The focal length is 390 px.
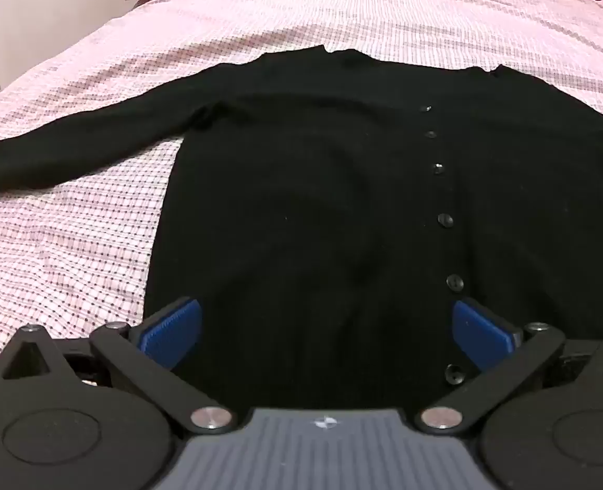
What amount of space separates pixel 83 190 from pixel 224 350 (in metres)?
0.20

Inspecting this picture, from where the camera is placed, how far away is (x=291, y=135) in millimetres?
334

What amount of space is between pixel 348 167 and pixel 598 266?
0.21 metres

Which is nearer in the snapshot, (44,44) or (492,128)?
(492,128)

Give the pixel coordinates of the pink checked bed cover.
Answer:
(381, 19)

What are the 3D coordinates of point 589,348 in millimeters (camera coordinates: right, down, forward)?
(74, 29, 80)

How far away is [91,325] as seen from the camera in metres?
0.22

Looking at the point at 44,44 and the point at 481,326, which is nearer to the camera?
the point at 481,326

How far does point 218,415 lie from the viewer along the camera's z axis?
0.214 feet

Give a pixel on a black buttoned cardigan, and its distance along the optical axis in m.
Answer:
(318, 207), 0.270 m

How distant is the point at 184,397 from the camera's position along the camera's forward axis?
7.0cm

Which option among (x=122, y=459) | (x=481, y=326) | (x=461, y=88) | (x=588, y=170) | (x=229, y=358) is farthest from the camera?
(x=461, y=88)

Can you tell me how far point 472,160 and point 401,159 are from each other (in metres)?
0.06

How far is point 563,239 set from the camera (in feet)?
0.78

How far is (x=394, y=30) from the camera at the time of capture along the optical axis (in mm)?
533

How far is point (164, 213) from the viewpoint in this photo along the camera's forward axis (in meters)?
0.27

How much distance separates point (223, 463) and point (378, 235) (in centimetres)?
20.9

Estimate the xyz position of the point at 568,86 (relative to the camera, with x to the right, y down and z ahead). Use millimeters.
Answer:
(387, -224, 435)

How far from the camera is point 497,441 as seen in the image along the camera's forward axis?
0.170ft
